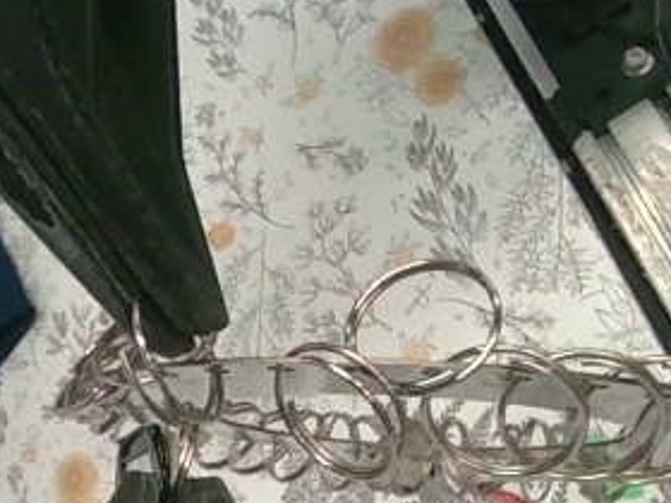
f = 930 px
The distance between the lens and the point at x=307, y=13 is 0.64 meters.
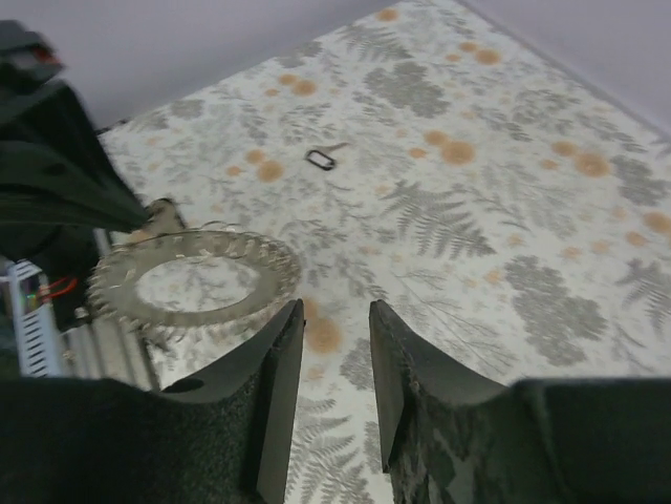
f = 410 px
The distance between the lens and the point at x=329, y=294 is 0.48 meters.
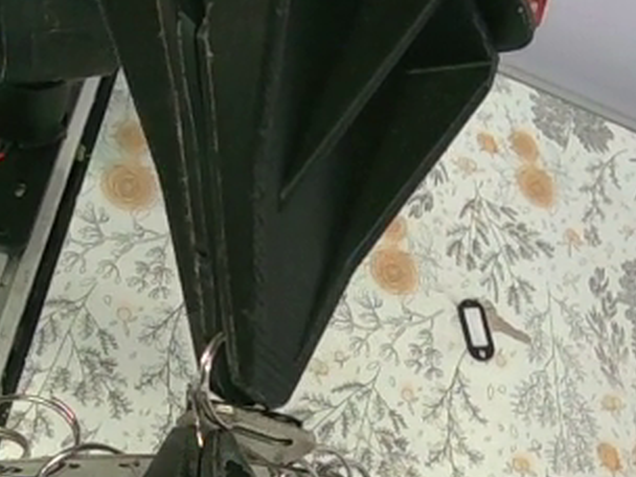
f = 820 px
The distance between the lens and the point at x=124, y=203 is 0.54 meters.
